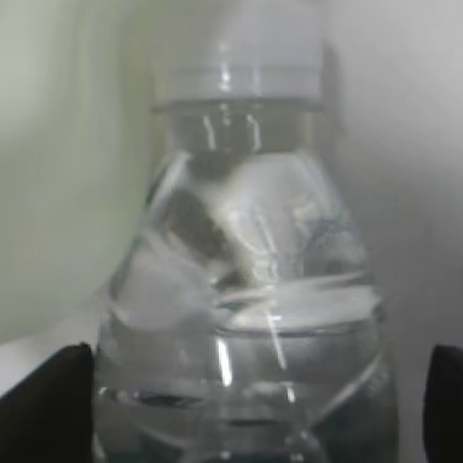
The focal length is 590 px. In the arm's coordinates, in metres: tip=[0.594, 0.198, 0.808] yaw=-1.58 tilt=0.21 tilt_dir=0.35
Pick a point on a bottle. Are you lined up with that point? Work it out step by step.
Bottle: pixel (243, 290)
Going straight down, the gripper lands at: (259, 405)
Gap right in the image: about -0.002 m
Gap up in the image: about 0.028 m
Image right, in the arm's axes = (cos(yaw), sin(yaw)) = (cos(-1.58), sin(-1.58)) = (-0.009, -1.000)
Image up, in the arm's axes = (-sin(yaw), cos(yaw)) = (1.000, -0.009)
Move = gap right * image right + gap up * image up = -0.002 * (-0.009, -1.000) + 0.028 * (1.000, -0.009) = (0.028, 0.002) m
New position = tip + move = (0.594, 0.198) + (0.028, 0.002) = (0.622, 0.200) m
Length of the move = sqrt(0.028^2 + 0.002^2) = 0.028 m
Lined up (within 0.02 m)? 0.028 >= 0.02, so no
